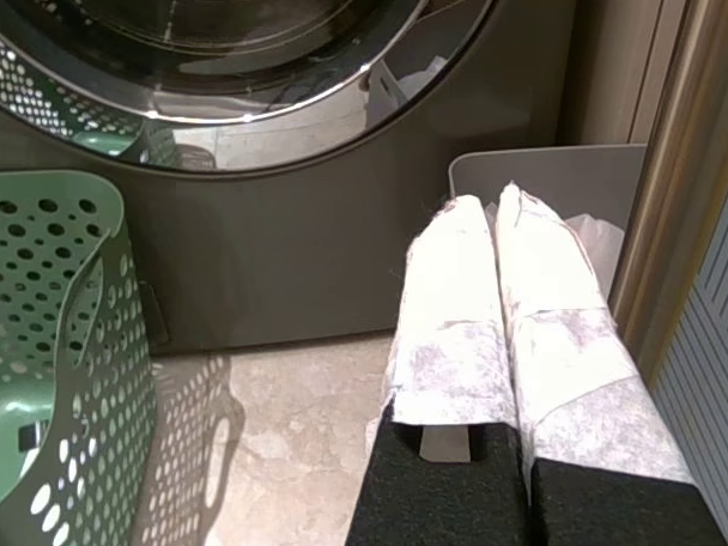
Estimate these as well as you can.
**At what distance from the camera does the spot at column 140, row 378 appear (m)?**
around 0.797 m

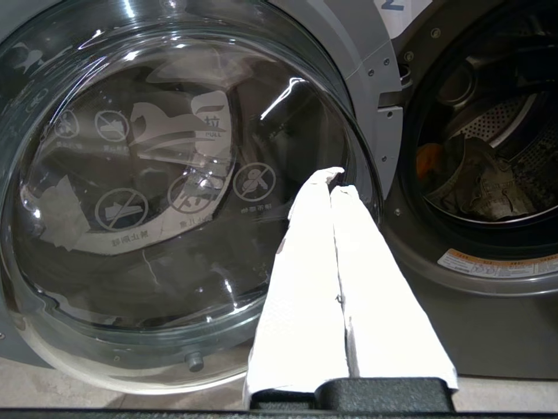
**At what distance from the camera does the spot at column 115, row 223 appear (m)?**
around 0.409 m

